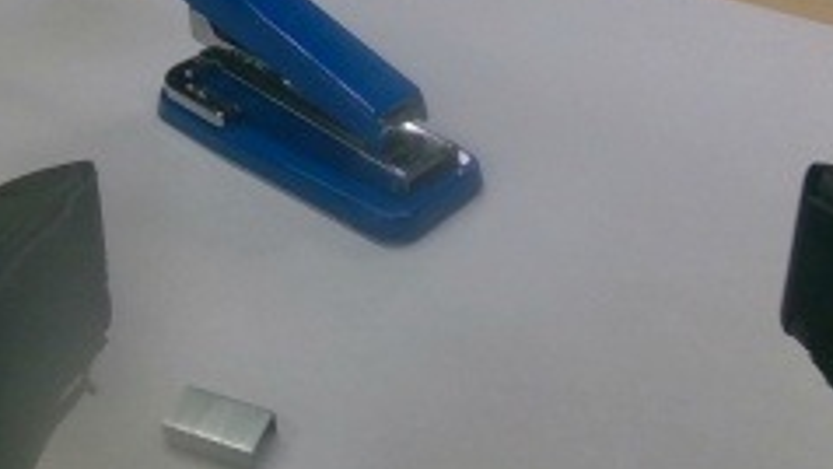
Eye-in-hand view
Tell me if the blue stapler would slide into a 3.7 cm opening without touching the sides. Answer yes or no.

no

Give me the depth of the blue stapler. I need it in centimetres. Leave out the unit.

27.1

